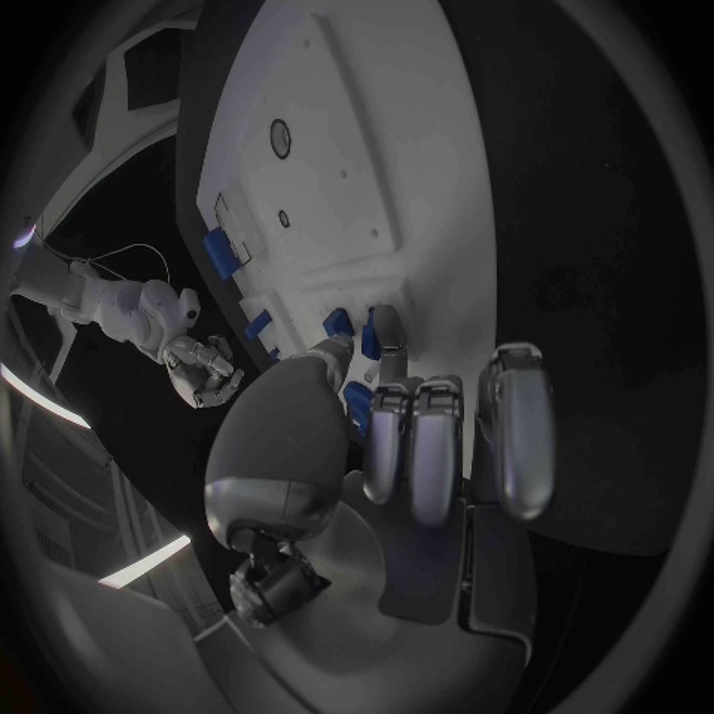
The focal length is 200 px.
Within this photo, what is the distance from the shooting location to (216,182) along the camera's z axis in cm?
17.8

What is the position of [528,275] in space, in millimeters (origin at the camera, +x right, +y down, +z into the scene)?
(81, -32, 74)

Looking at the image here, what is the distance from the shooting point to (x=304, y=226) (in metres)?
0.13

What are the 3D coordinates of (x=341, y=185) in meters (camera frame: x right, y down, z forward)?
(-0.011, -0.077, 0.096)

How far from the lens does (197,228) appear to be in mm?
325

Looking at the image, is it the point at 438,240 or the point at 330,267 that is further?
the point at 330,267

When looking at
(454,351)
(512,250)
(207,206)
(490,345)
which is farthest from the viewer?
(207,206)

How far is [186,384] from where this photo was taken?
0.876 feet

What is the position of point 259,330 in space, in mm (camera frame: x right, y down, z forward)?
(-136, -30, 251)

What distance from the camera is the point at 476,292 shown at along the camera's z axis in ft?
0.31

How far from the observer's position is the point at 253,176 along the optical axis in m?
0.13

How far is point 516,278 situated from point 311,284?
16.4 centimetres

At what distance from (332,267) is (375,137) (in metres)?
0.09

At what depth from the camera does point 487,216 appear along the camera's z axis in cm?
7.1

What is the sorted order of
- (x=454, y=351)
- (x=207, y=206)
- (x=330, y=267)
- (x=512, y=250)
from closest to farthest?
(x=512, y=250), (x=454, y=351), (x=330, y=267), (x=207, y=206)

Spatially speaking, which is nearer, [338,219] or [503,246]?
[503,246]

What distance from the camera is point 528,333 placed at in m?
0.09

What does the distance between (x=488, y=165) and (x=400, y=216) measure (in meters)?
0.05

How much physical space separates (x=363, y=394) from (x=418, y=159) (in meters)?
0.19

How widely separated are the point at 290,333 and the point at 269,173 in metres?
0.17

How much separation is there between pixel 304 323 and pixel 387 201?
0.17 meters

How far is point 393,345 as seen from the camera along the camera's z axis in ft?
0.41

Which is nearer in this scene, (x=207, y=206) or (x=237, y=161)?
(x=237, y=161)
